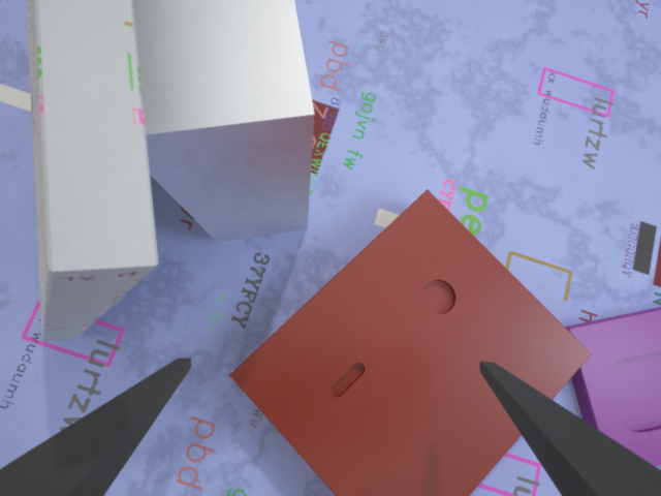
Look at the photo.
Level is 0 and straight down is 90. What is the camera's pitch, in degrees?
78
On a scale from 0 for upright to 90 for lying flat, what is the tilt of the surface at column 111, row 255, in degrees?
60
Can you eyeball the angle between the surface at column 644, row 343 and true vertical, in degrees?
90
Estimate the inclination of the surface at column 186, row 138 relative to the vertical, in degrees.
0
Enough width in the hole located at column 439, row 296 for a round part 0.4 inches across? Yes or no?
yes
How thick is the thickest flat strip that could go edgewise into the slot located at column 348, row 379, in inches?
0.2
